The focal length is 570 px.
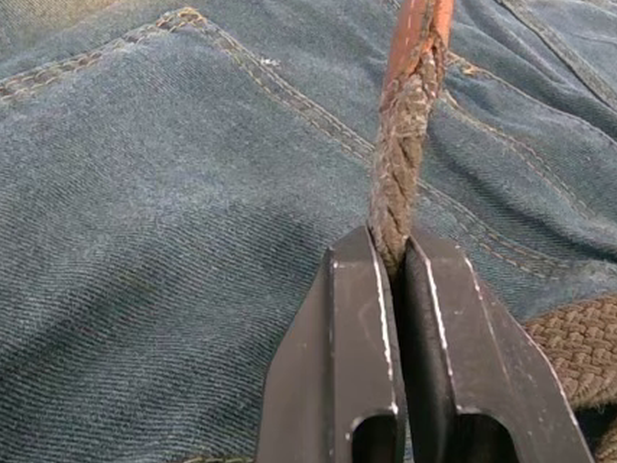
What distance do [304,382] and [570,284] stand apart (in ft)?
0.41

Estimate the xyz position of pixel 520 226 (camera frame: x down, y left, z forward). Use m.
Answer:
(-0.002, -0.068, 0.179)

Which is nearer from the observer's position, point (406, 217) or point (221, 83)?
point (406, 217)

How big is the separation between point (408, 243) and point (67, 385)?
0.254 feet

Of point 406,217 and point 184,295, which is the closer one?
point 406,217

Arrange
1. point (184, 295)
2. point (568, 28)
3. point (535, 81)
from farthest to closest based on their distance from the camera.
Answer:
point (568, 28), point (535, 81), point (184, 295)

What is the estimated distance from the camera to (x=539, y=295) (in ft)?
0.53

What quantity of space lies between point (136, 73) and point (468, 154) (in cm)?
11.5

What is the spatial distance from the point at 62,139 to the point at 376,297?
12.2cm

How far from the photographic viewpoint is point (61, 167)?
0.15 meters

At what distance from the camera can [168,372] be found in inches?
4.81

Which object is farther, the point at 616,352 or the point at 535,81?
the point at 535,81

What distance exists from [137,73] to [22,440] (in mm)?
118

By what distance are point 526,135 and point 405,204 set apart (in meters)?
0.14

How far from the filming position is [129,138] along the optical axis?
16.7 cm

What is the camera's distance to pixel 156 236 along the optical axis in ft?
0.48

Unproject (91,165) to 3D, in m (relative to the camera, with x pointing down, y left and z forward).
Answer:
(-0.018, 0.059, 0.157)

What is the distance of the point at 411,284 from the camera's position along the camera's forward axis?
0.08 metres

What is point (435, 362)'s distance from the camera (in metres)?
0.07

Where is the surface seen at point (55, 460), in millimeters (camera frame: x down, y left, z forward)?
(43, 47, 110)

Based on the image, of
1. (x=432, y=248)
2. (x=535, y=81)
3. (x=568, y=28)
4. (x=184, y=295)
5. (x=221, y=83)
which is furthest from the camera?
(x=568, y=28)

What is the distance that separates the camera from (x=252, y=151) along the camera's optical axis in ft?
0.58

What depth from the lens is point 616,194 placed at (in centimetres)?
19.3
